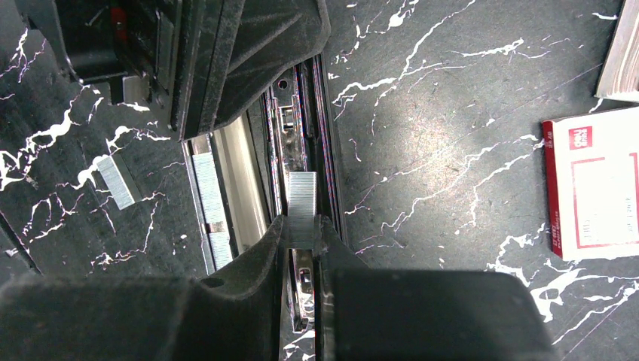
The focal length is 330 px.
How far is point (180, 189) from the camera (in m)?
0.197
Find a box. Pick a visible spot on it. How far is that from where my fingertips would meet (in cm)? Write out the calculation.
Where the fingertips would meet: pixel (302, 222), depth ≈ 14.9 cm
Box: pixel (591, 141), depth ≈ 14.6 cm
Forward = object depth − fingertip depth = 14.6 − 14.9 = -0.3 cm
Right of the fingertips ≈ 13.0 cm
Down from the fingertips ≈ -3.7 cm
Total distance = √(forward² + right² + down²) = √((-0.3)² + 13.0² + (-3.7)²) = 13.5 cm
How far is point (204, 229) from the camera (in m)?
0.166
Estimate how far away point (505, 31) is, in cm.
15.4
